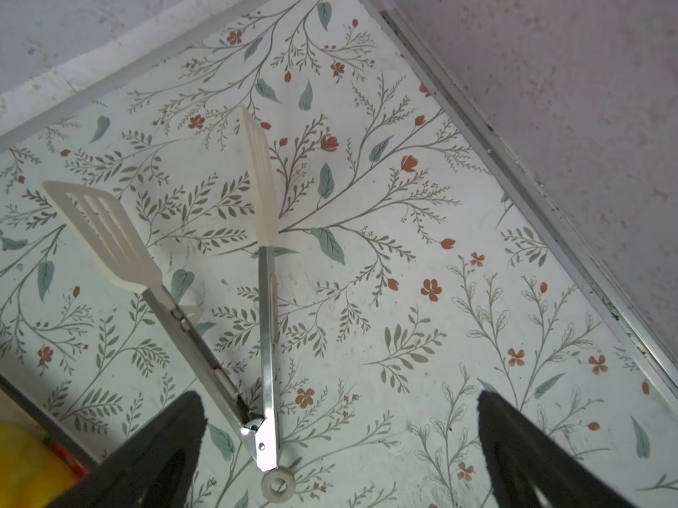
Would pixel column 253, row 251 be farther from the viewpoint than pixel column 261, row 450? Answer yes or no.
yes
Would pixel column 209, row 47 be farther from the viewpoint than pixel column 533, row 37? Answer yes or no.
yes
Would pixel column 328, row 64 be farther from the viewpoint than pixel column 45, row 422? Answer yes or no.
yes
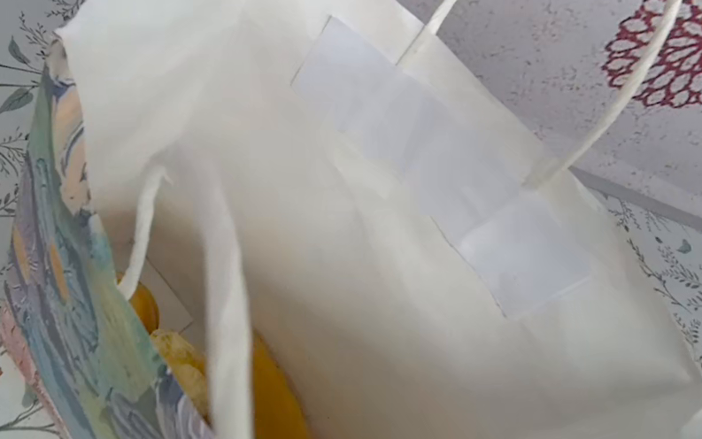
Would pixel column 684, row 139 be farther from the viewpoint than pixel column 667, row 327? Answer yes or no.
yes
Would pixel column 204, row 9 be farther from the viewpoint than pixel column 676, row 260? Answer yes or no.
no
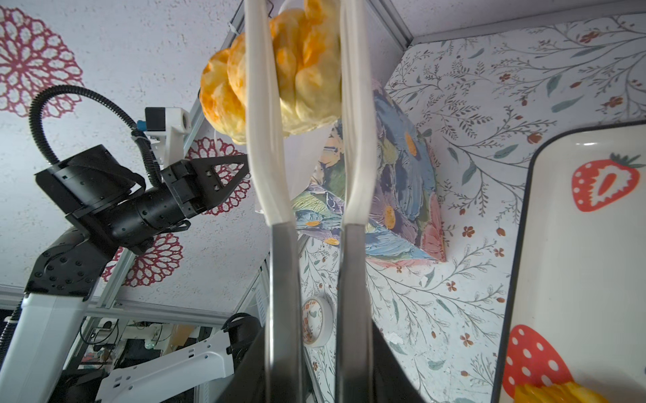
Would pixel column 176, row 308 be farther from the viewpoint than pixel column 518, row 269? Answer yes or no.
yes
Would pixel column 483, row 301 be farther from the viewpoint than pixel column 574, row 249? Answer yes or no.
yes
